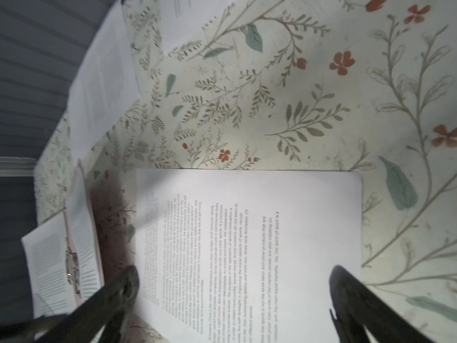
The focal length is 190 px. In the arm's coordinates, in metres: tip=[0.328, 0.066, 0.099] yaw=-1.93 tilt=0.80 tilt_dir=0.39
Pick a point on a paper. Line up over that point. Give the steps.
Paper: pixel (252, 237)
Going straight down, the gripper lands at: (291, 237)
Offset right in the picture: about -0.038 m
Offset up in the picture: about -0.006 m
Picture right, in the arm's axes = (cos(yaw), sin(yaw)) = (cos(-1.93), sin(-1.93)) = (-0.352, -0.936)
Picture up, in the arm's axes = (-sin(yaw), cos(yaw)) = (0.936, -0.352)
Move = offset right * picture right + offset up * picture up = -0.038 * (-0.352, -0.936) + (-0.006) * (0.936, -0.352) = (0.008, 0.038) m
Target = tip + move = (0.328, 0.066) + (0.008, 0.038) = (0.336, 0.104) m
Distance to move = sqrt(0.008^2 + 0.038^2) = 0.039 m
Already lined up (within 0.02 m)? 0.039 >= 0.02, so no
